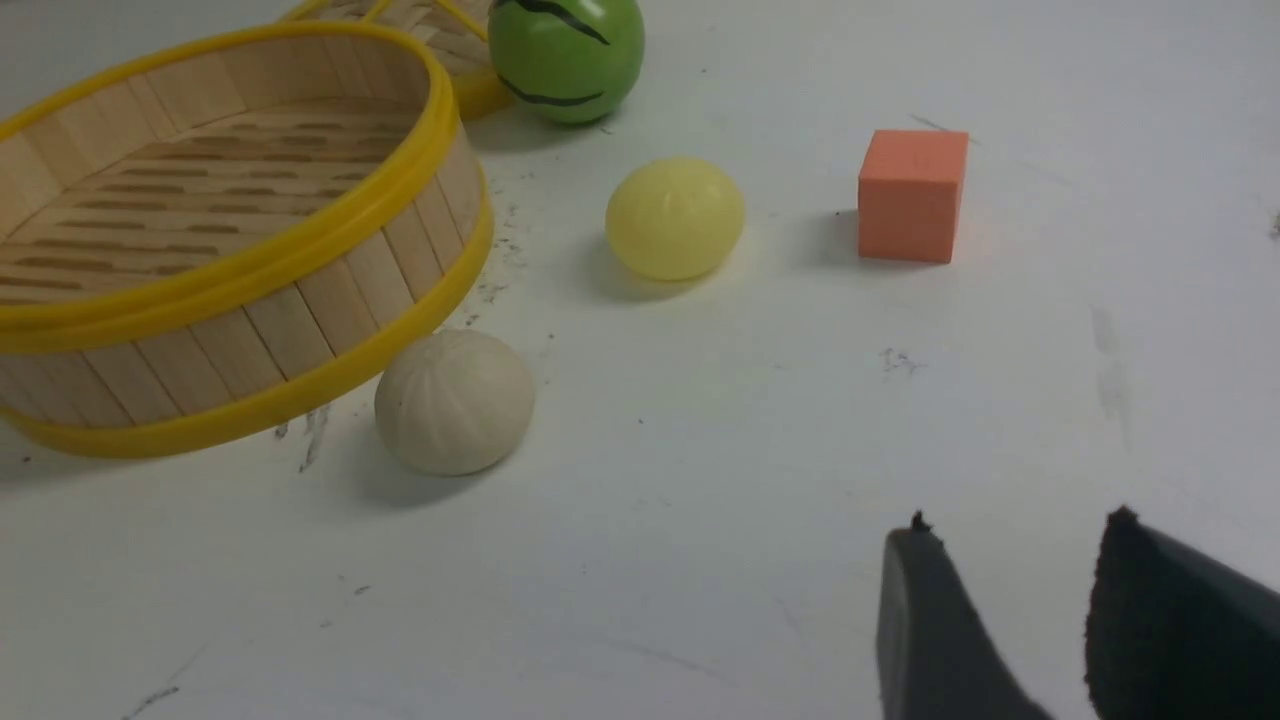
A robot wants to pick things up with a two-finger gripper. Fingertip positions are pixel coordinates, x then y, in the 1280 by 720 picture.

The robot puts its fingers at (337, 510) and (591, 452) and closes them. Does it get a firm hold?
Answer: No

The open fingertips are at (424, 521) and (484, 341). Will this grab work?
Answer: Yes

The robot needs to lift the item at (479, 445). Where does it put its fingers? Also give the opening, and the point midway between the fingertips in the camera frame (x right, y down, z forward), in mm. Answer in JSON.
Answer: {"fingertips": [[361, 472], [562, 376]], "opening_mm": 75, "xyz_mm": [-67, 16, 314]}

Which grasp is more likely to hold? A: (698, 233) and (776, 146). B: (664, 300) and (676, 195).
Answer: B

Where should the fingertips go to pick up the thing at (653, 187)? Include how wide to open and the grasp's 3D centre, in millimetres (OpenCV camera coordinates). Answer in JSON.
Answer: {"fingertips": [[586, 261], [771, 229]], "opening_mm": 75, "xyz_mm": [8, -52, 363]}

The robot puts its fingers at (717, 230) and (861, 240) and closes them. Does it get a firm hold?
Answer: No

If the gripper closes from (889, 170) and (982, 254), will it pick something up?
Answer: Yes

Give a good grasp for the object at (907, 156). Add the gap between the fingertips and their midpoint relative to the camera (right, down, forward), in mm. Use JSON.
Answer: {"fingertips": [[837, 212], [992, 221]], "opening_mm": 58, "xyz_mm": [98, -62, 350]}

